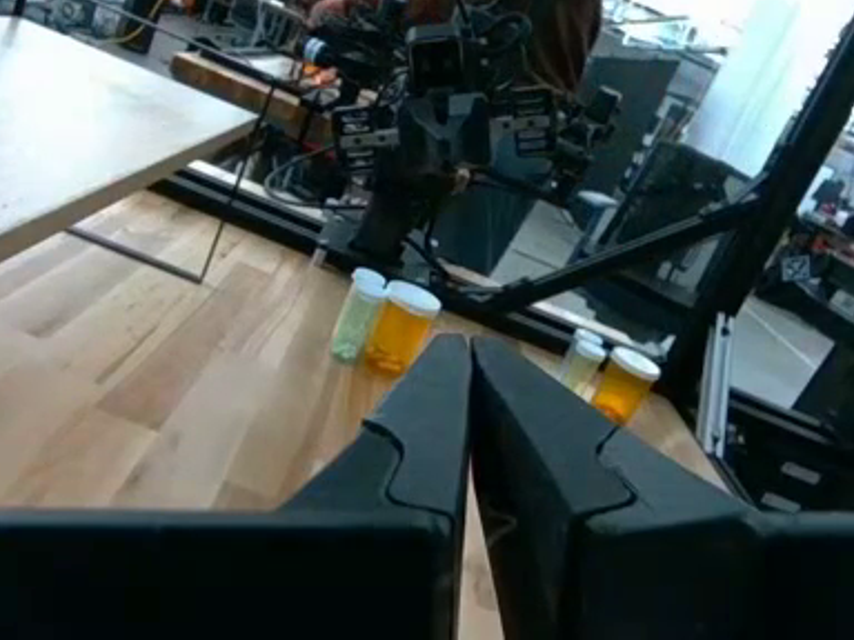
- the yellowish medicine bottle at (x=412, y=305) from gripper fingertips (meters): 0.44
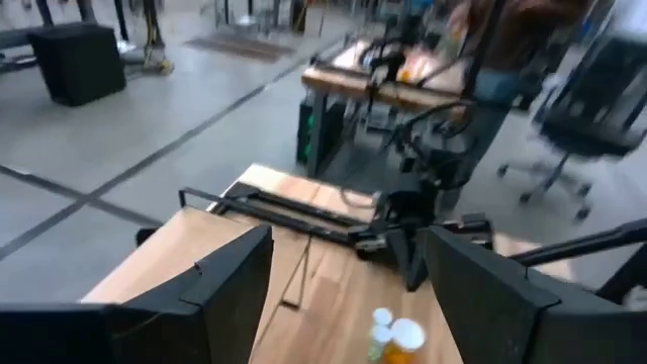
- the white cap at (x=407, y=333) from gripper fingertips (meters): 0.40
